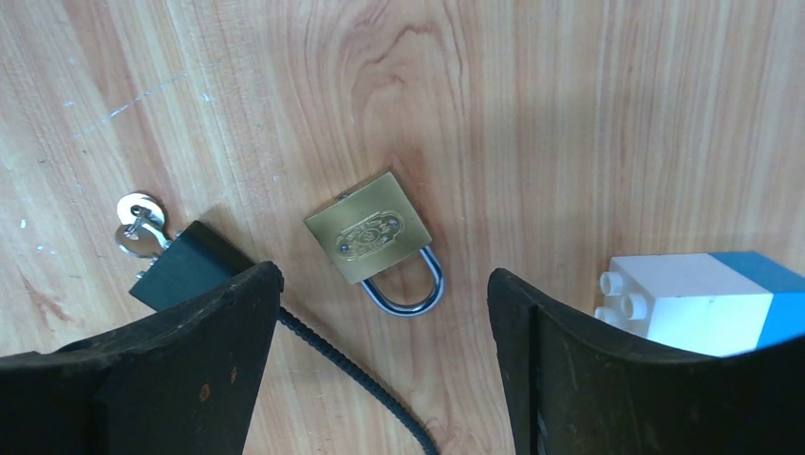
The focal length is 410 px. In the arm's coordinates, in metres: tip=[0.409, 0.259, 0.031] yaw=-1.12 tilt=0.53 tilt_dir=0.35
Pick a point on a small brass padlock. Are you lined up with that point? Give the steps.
Small brass padlock: at (367, 227)
Spot straight below the gripper: (382, 264)
Error right in the picture ≈ -0.006 m
Error up in the picture ≈ 0.016 m
Picture right, in the arm's axes = (cos(yaw), sin(yaw)) = (cos(-1.12), sin(-1.12)) = (0.436, -0.900)
Picture up, in the arm's axes = (-sin(yaw), cos(yaw)) = (0.900, 0.436)
Move = error right × picture right + error up × picture up = -0.006 × (0.436, -0.900) + 0.016 × (0.900, 0.436) = (0.012, 0.012) m
New position = tip + move = (0.409, 0.259) + (0.012, 0.012) = (0.421, 0.271) m
Distance to move = √(0.012² + 0.012²) = 0.017 m
Lined up (within 0.02 m)? 0.017 < 0.02, so yes
